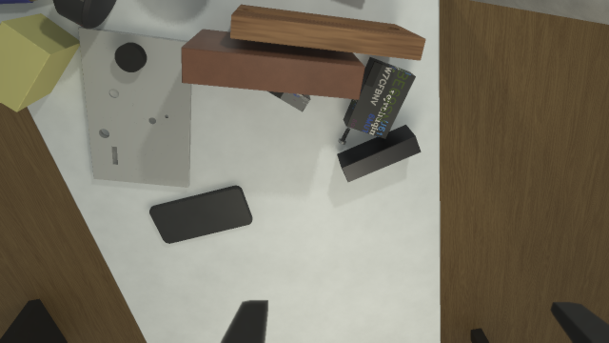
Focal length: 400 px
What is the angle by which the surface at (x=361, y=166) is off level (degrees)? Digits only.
1
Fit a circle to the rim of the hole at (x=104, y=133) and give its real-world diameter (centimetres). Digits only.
1.3
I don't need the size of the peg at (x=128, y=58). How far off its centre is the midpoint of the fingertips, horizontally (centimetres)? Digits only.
21.7
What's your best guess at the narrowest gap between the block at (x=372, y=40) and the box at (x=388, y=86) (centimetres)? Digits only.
2.1
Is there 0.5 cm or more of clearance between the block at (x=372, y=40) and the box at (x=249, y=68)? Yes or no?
yes
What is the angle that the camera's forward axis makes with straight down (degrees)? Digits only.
27
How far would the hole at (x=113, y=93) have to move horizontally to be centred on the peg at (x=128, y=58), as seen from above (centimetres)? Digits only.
5.6
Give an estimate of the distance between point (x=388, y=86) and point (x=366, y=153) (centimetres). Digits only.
9.3
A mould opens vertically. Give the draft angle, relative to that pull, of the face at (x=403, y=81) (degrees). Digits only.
90
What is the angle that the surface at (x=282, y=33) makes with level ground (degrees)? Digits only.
0
